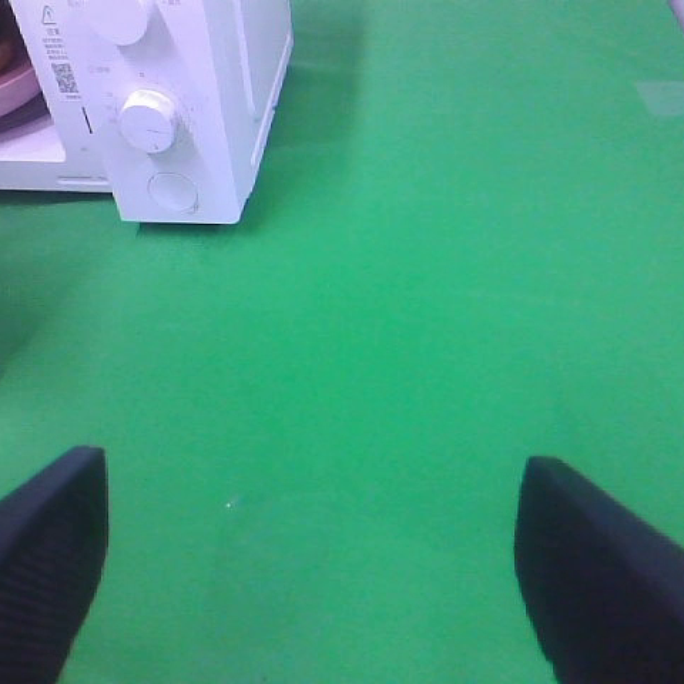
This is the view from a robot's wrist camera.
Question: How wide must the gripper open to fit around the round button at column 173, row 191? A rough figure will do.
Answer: Something like 34mm.

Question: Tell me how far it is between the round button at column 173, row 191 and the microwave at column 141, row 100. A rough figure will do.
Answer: It's about 78mm.

